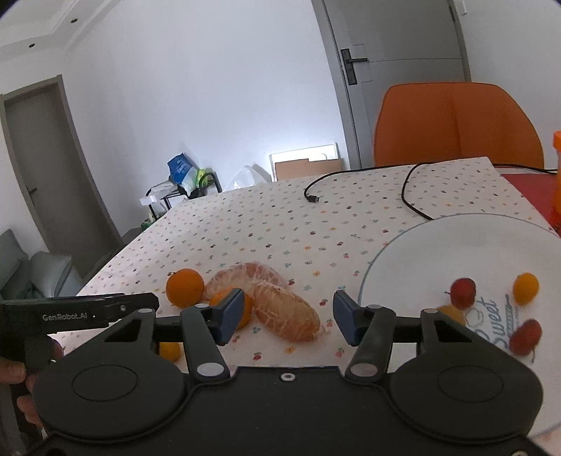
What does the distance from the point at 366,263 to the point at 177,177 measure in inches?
70.06

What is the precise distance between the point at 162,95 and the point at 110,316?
6.707 ft

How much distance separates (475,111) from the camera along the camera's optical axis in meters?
0.491

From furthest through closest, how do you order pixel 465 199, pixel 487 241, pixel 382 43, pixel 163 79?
pixel 163 79, pixel 382 43, pixel 465 199, pixel 487 241

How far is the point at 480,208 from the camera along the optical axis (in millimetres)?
271

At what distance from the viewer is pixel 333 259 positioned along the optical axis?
268 millimetres

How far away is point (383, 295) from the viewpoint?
0.172 metres

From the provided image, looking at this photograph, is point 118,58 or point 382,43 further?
point 118,58

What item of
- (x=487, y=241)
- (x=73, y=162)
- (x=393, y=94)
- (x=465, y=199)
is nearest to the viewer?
(x=487, y=241)

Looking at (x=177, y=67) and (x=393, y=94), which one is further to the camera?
(x=177, y=67)

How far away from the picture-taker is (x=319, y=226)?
334mm

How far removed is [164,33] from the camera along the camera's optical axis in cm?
136.0

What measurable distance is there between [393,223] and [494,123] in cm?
50.9

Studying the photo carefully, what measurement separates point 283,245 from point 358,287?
0.390 ft

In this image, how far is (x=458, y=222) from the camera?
0.206 meters

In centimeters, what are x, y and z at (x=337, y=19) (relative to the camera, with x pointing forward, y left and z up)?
(113.8, -29.0, 125.1)

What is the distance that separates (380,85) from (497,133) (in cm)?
104.5

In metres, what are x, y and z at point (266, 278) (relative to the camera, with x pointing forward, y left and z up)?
(0.246, 0.021, -0.043)

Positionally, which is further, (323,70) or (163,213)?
(163,213)

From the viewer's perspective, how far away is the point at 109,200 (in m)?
2.332

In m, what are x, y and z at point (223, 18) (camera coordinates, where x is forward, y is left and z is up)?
(1.259, 0.432, 1.421)

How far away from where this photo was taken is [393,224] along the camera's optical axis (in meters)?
0.291

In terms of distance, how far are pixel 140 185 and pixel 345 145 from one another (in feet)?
6.026
